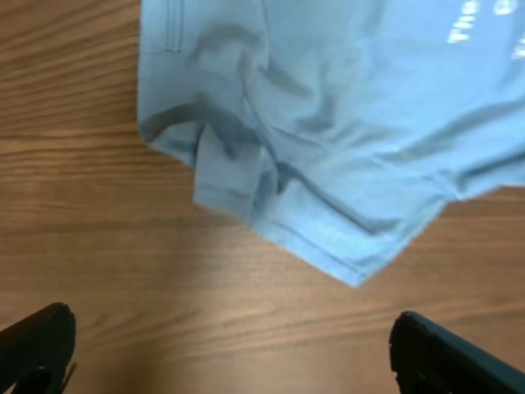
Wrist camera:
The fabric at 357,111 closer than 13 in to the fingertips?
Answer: Yes.
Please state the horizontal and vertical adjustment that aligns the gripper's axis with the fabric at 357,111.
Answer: 3.1 in to the right, then 0.9 in up.
